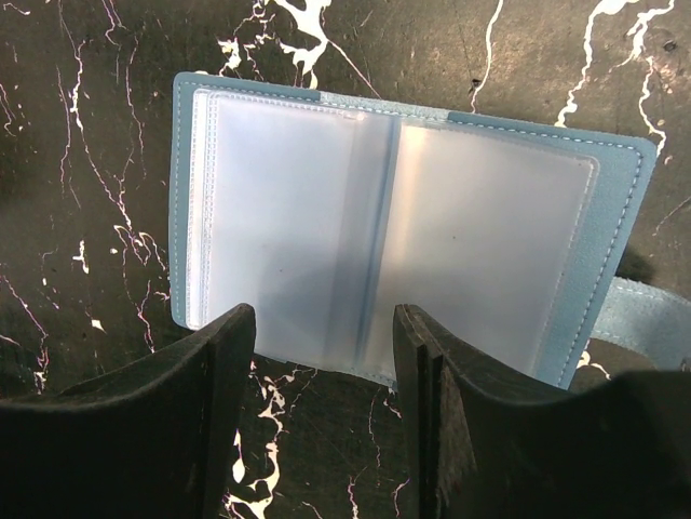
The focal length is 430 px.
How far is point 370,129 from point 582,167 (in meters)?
0.07

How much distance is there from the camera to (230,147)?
15.1cm

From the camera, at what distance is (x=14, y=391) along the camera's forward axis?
241mm

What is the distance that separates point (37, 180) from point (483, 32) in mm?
194

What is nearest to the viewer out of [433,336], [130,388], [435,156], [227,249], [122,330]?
[130,388]

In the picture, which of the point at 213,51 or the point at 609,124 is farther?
the point at 213,51

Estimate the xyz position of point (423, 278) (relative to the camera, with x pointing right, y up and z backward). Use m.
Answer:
(0.027, -0.005, -0.147)

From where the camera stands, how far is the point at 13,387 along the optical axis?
241mm

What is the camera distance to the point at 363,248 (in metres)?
0.15

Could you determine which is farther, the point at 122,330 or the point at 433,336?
the point at 122,330

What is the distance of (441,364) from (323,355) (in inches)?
3.45

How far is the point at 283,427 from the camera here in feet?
0.63

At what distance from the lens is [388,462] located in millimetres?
182

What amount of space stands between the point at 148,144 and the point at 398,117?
102mm

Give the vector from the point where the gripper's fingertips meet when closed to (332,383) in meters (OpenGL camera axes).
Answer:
(0.002, -0.033, -0.029)

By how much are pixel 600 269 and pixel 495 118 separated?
58mm

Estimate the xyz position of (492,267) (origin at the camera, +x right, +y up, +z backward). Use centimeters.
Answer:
(4.8, -0.1, -14.0)

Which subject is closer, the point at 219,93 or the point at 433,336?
the point at 433,336

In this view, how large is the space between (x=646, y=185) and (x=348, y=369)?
4.70 inches

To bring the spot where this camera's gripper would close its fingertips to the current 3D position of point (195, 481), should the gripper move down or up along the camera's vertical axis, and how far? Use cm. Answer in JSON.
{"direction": "down", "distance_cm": 2.7}

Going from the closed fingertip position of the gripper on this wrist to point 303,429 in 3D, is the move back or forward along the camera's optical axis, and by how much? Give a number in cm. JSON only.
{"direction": "forward", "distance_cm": 4.0}

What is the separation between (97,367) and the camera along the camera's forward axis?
215 millimetres

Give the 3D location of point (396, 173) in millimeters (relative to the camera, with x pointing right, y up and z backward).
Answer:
(16, 29, -138)

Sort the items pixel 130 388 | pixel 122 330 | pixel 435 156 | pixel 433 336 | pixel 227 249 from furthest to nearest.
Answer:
pixel 122 330 > pixel 227 249 > pixel 435 156 > pixel 433 336 > pixel 130 388

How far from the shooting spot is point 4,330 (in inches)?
8.96

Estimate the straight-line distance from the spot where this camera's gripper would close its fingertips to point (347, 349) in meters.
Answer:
0.03

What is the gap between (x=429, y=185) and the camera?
0.450 ft
